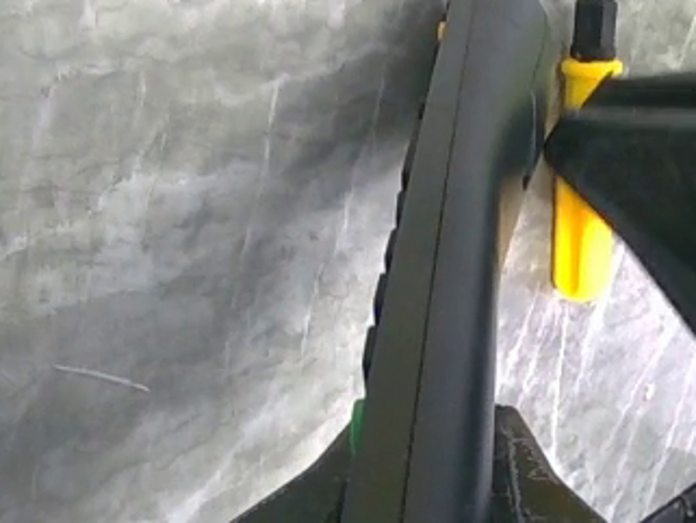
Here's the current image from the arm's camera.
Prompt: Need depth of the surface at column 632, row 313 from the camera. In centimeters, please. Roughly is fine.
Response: Approximately 35 cm.

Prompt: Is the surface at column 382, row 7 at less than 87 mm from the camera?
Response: No.

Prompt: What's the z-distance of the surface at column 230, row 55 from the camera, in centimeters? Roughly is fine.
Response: Approximately 18 cm.

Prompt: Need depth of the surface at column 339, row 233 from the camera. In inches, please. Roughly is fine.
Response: Approximately 8 in.

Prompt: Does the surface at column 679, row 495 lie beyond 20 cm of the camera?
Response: Yes.

